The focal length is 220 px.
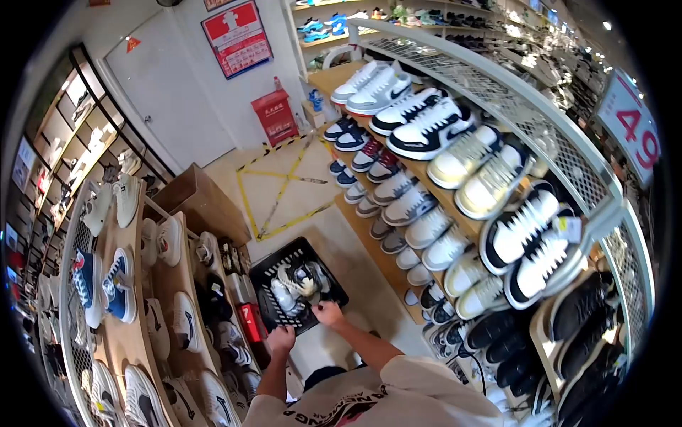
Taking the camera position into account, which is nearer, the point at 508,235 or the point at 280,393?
the point at 508,235

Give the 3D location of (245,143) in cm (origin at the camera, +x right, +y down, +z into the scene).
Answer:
(-86.9, -67.7, 194.9)

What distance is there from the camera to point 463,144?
41.3cm

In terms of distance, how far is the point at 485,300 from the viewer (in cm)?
51.3

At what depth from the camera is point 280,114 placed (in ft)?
5.765

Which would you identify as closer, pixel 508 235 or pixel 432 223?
pixel 508 235

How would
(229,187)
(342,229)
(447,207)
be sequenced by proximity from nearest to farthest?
(447,207), (342,229), (229,187)

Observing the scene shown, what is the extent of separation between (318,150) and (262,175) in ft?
1.815

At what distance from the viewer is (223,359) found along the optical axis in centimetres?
73.2

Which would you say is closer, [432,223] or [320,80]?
[432,223]

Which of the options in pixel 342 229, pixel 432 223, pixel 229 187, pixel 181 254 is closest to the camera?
pixel 432 223

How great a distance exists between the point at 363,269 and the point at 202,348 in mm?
1007

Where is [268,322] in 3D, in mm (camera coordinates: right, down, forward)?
(-259, 435, 755)

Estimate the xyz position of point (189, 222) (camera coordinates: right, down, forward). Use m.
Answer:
(-0.825, 0.058, 1.043)

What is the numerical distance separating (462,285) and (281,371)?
564mm

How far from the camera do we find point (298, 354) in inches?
43.95

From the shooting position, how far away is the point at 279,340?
1.752 ft

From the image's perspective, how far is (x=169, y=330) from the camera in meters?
0.559

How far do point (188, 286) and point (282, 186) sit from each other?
1.200 metres

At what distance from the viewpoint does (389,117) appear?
50.8 centimetres

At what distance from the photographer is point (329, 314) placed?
0.566 metres

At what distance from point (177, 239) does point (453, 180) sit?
1073 mm

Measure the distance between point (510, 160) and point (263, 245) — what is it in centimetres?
150.7
